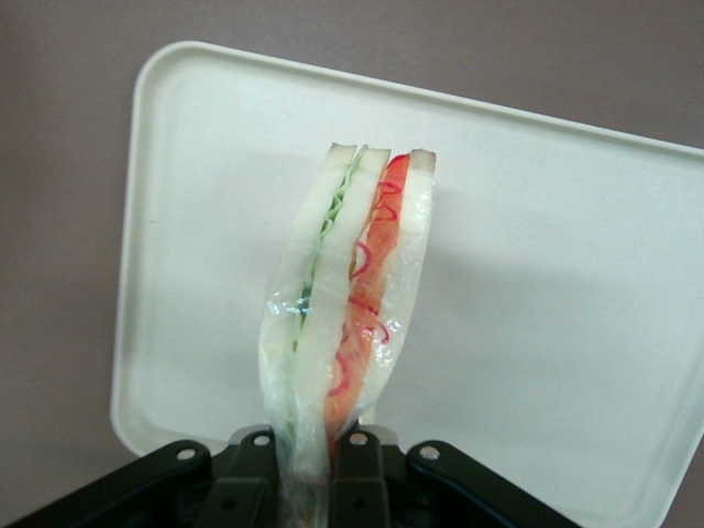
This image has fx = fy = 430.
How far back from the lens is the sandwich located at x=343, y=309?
128 mm.

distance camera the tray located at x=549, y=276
262 mm.

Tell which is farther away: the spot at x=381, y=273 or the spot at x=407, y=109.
The spot at x=407, y=109.

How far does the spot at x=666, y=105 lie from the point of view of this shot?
237 mm.

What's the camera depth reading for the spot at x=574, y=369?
276 mm.

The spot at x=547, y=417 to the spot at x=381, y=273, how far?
216 mm.

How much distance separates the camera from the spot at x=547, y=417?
284 mm.

